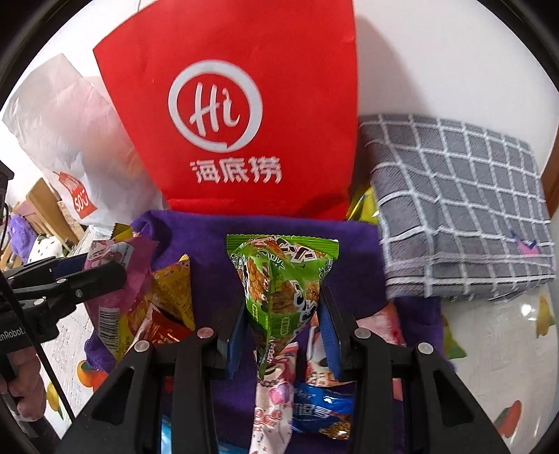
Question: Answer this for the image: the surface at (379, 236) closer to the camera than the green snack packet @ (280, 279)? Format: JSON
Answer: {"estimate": false}

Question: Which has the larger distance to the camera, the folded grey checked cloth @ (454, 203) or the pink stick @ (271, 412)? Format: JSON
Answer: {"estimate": "folded grey checked cloth"}

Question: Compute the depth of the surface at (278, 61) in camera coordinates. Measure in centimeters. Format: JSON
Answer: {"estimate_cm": 10.8}

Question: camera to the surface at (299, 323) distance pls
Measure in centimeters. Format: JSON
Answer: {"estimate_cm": 10.0}

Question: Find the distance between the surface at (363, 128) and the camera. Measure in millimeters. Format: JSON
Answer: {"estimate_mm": 229}

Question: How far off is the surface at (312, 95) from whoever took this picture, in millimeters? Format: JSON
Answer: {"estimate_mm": 126}

